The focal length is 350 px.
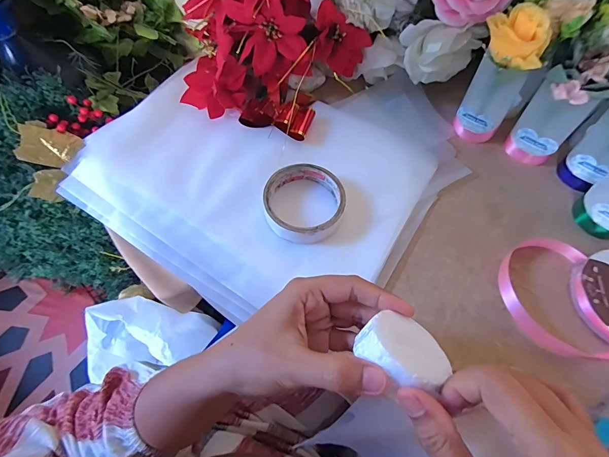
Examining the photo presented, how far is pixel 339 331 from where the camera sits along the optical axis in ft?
0.865

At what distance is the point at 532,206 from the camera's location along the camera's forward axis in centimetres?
40.4

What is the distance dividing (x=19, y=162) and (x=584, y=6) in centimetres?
90.5

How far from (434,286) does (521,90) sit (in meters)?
0.246

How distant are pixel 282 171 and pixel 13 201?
0.638m

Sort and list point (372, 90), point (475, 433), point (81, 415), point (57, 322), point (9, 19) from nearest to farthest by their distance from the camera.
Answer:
point (475, 433), point (81, 415), point (372, 90), point (9, 19), point (57, 322)

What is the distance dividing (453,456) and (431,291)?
19.0 cm

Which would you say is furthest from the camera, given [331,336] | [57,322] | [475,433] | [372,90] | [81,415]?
[57,322]

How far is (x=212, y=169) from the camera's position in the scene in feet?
1.339

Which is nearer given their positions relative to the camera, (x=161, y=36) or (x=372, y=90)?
(x=372, y=90)

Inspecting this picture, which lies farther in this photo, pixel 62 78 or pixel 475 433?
pixel 62 78

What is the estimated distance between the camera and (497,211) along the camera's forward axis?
0.397 metres

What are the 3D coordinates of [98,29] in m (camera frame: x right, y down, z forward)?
(-0.511, -0.495, 0.836)

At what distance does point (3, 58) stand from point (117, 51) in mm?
237

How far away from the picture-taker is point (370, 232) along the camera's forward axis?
37.5cm

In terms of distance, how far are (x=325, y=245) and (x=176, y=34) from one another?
0.883m

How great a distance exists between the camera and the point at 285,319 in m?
0.233

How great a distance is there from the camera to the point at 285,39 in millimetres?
410

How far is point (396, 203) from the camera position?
0.393m

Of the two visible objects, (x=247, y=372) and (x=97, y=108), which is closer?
(x=247, y=372)

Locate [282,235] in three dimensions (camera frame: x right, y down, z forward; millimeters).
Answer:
(-23, 6, 371)

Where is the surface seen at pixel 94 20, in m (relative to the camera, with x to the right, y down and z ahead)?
(-0.513, -0.510, 0.821)

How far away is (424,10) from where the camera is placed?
39.4cm
